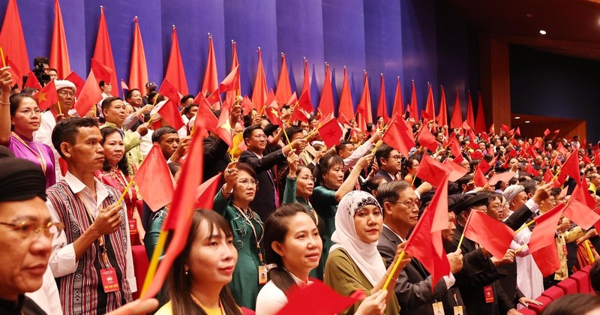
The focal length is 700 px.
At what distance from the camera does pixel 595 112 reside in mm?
17641

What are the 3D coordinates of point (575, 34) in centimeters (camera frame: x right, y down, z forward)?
(582, -261, 1470)

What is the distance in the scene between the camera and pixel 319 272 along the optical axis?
11.5 ft

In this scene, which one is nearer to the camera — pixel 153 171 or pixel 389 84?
pixel 153 171

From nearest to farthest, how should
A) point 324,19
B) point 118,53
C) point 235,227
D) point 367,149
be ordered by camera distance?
point 235,227 → point 367,149 → point 118,53 → point 324,19

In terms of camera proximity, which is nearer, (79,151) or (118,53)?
(79,151)

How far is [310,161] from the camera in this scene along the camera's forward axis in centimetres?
490

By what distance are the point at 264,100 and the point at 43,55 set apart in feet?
9.70

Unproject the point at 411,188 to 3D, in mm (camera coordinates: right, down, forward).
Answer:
(480, 134, 3000)

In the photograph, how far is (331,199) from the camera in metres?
3.66

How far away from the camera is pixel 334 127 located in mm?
4770

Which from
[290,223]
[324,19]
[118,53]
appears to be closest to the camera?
[290,223]

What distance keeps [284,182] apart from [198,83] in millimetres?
3902

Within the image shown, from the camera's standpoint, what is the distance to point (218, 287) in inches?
65.9

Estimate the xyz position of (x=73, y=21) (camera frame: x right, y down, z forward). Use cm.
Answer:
(-211, -127, 648)

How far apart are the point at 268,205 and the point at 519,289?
1.48 metres

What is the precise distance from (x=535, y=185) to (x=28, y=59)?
4.28 metres

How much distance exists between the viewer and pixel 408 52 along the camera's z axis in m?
12.9

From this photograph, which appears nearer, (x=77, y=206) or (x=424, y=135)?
(x=77, y=206)

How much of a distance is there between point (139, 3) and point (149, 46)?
0.46 meters

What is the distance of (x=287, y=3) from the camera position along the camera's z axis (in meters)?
9.88

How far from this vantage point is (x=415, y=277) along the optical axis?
2.70m

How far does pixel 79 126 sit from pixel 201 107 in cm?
123
